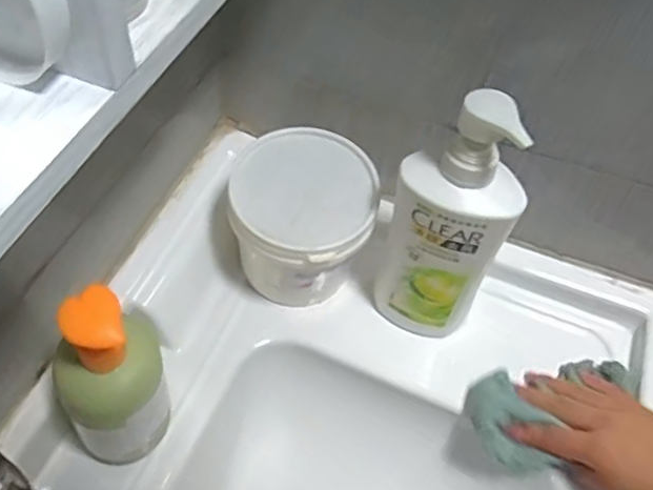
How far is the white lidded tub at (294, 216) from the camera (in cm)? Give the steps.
Edges: (303, 126), (303, 306)
Actual size ≈ 16.4 cm
Size in pixels = 306 - 126 = 180 px
Focal length ≈ 640 px
Depth = focal length × actual size / size in pixels = 640 × 16.4 / 180 = 58.3 cm
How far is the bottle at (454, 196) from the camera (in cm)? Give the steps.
Edges: (511, 97), (388, 321)
Actual size ≈ 20.0 cm
Size in pixels = √((511 - 388)² + (321 - 97)²) = 256 px
Depth = focal length × actual size / size in pixels = 640 × 20.0 / 256 = 50.0 cm
